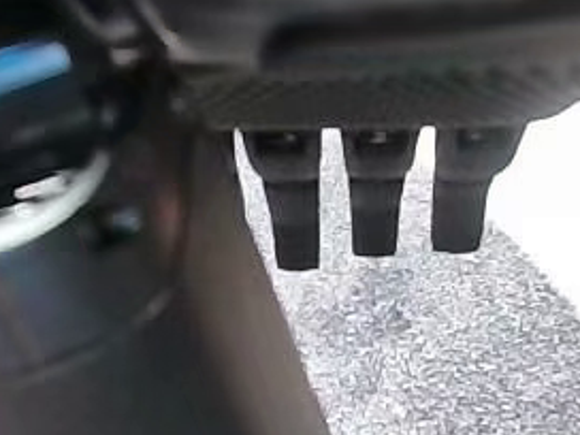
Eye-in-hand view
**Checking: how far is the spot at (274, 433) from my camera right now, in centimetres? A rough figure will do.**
7 cm

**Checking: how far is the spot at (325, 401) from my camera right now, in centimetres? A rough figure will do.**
50 cm

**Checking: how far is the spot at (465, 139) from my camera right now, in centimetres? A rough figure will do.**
12 cm

